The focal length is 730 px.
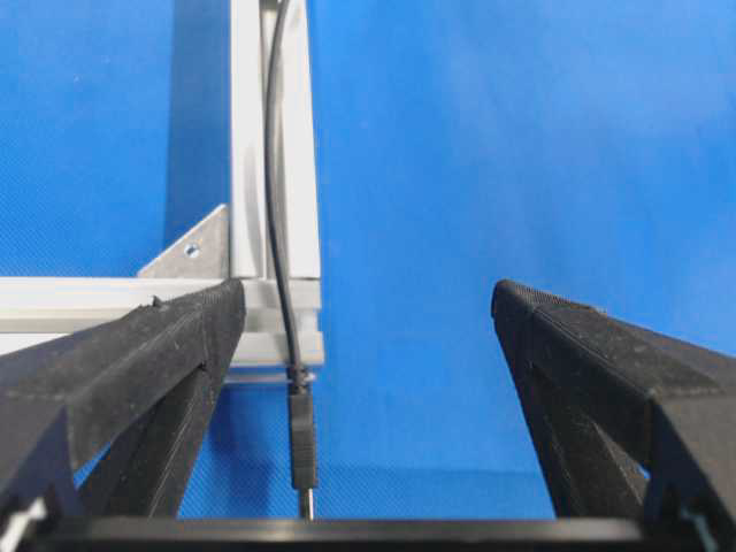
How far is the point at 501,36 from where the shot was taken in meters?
0.36

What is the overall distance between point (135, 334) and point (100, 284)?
13.6cm

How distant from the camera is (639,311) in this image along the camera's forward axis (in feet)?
1.02

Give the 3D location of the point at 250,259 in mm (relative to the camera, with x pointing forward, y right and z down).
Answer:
(248, -35, -4)

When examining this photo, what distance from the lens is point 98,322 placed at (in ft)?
0.76

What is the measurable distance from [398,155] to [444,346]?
0.09 metres

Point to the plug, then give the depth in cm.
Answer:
[301,437], 22.3 cm

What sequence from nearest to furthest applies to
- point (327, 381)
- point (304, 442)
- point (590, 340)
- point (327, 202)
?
point (590, 340) → point (304, 442) → point (327, 381) → point (327, 202)

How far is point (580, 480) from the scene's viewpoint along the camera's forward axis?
0.374 feet

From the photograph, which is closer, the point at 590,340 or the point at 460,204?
the point at 590,340

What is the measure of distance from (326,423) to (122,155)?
13.0 cm

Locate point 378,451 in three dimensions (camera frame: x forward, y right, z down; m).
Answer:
(0.259, 0.009, 0.064)

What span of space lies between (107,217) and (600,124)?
23.0 cm

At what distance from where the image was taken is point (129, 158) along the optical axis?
286 millimetres

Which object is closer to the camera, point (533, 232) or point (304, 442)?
point (304, 442)

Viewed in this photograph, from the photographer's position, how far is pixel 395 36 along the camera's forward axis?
13.66 inches

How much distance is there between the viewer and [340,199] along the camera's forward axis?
300 millimetres

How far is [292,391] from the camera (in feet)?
0.76
